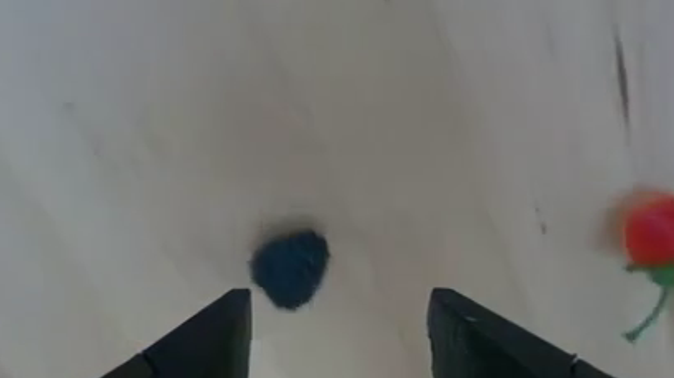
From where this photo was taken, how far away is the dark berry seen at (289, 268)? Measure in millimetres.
190 mm
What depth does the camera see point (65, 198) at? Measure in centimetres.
17.9 cm
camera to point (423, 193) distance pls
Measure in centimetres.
19.5 cm
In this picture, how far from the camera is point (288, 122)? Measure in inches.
7.2 in
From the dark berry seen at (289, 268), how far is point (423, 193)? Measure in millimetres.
55 mm
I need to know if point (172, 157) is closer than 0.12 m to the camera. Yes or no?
no
